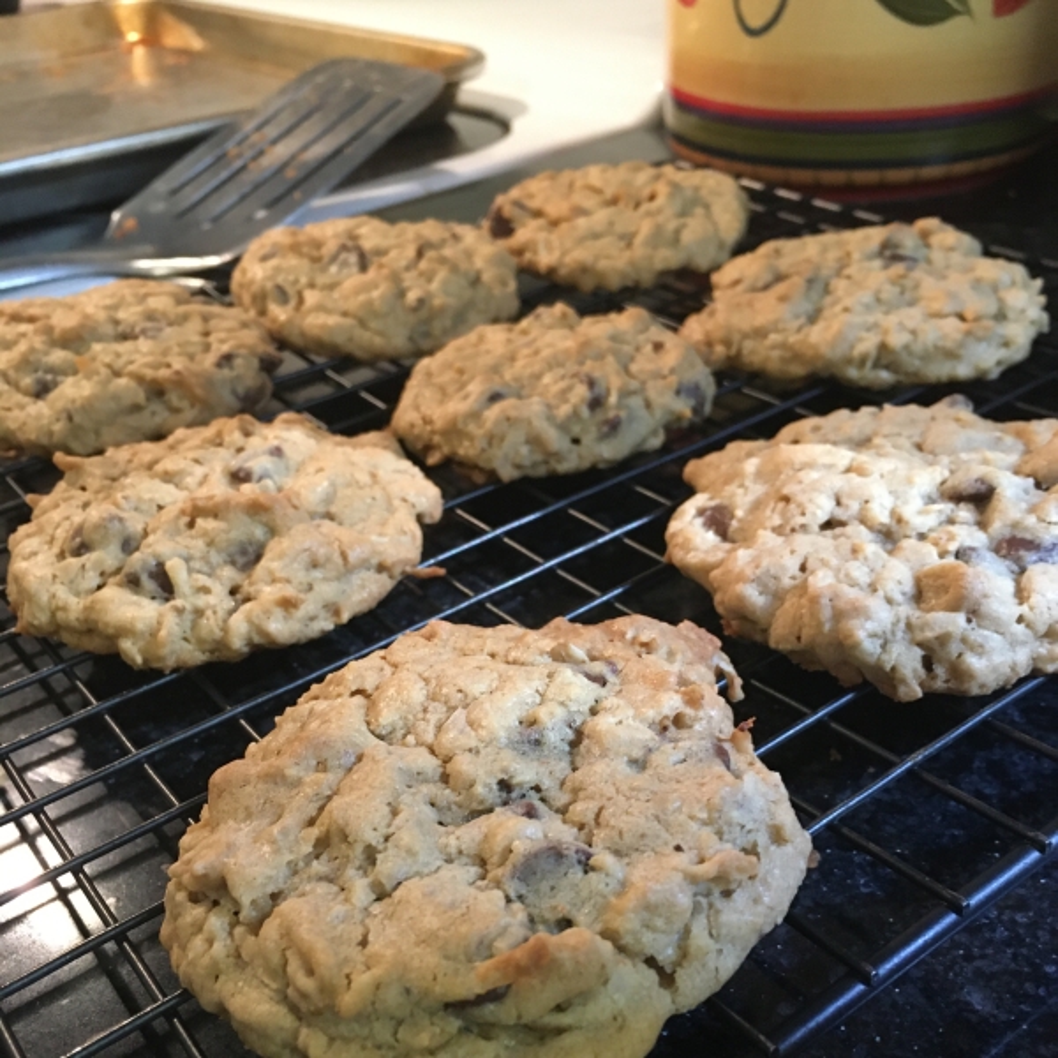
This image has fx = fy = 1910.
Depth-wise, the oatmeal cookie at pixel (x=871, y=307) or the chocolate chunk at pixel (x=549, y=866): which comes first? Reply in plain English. The chocolate chunk is nearer.
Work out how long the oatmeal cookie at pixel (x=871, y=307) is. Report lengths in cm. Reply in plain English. Looks like 7.1cm.
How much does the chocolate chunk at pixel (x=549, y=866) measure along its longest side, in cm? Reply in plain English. I make the chocolate chunk at pixel (x=549, y=866) about 1.1cm.
